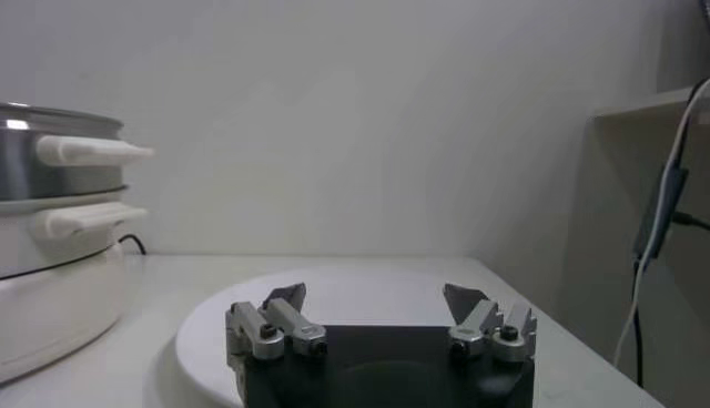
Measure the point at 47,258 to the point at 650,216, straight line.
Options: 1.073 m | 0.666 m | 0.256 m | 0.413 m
0.666 m
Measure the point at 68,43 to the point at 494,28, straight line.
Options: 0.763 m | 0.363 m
0.763 m
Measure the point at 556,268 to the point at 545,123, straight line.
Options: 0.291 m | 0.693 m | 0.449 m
0.291 m
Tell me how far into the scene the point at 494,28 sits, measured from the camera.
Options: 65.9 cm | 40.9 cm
65.9 cm
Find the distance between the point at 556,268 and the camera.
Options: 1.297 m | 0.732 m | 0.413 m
0.732 m
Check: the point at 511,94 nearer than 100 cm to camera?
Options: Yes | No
Yes
